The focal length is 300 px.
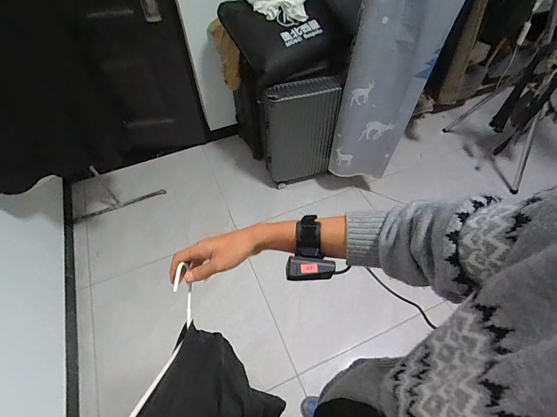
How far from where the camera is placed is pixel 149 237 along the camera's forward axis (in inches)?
73.63

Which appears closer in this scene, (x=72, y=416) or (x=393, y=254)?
(x=393, y=254)

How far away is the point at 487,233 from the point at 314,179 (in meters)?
1.597

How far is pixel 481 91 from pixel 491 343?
2464mm

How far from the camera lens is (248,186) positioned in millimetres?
1951

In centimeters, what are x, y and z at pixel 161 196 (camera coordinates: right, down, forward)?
(-74.5, -7.5, 191.1)

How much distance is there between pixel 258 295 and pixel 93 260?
955 mm

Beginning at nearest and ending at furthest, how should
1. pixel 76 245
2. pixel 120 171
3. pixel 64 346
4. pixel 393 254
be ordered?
pixel 393 254
pixel 64 346
pixel 76 245
pixel 120 171

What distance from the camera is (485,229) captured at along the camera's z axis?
292 mm

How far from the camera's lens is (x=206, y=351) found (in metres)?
0.475

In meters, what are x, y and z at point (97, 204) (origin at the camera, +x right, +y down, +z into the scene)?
(-1.105, -0.024, 1.833)

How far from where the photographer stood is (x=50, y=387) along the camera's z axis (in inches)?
44.26

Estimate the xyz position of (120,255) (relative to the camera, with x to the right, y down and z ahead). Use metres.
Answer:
(-0.922, 0.275, 1.754)

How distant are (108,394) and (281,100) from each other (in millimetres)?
1495

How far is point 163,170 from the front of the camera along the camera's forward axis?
1912 millimetres

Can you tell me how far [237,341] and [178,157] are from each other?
120.9 cm

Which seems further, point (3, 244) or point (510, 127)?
point (510, 127)

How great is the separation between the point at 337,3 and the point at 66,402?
2.332 metres

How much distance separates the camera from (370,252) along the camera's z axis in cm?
42.5

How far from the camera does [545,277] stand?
22.0cm

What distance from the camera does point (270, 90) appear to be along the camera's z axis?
56.88 inches

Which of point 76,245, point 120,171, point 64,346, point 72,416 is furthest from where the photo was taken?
point 120,171

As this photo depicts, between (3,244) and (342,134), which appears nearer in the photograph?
(3,244)
